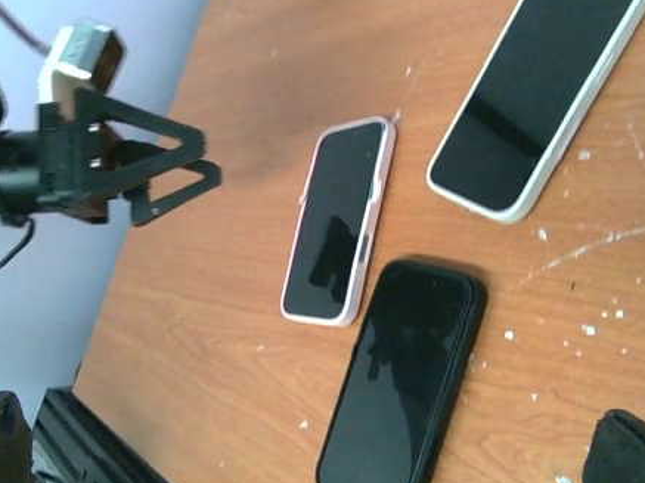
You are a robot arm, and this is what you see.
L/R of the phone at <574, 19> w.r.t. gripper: Right
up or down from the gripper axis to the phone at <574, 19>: Up
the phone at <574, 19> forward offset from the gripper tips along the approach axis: 265 millimetres
